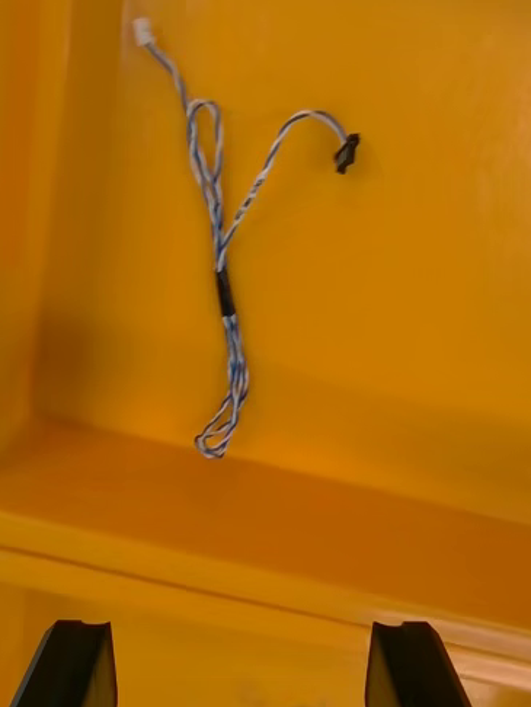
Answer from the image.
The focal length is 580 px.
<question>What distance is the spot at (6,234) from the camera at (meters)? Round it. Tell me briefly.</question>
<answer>The camera is 0.20 m from the spot at (6,234).</answer>
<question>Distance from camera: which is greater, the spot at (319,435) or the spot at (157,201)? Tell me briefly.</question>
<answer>My answer is the spot at (319,435).</answer>
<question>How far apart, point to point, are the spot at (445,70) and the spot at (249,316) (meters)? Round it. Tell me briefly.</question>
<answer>approx 0.12 m</answer>
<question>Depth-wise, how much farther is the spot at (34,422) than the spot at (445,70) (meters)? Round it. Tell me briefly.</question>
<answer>by 0.05 m</answer>
